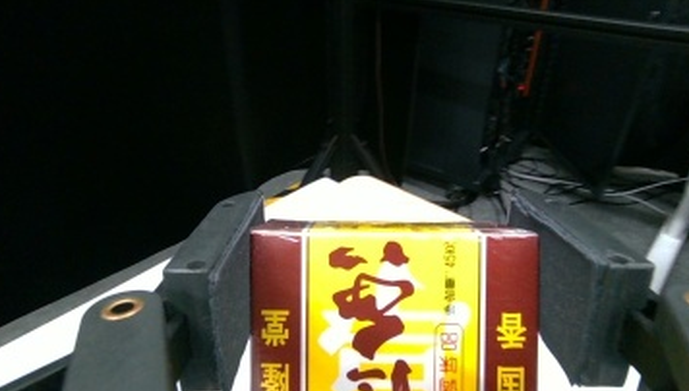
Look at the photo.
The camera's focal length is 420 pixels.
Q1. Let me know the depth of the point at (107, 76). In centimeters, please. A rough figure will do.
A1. Approx. 82cm.

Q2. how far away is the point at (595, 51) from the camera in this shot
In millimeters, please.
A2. Approx. 1486mm.

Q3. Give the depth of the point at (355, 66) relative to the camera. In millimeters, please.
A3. Approx. 1265mm.

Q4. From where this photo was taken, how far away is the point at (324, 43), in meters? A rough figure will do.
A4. Approx. 1.26m.

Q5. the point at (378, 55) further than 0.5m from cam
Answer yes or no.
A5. Yes.

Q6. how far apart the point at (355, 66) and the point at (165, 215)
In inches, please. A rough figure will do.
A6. Approx. 27in.

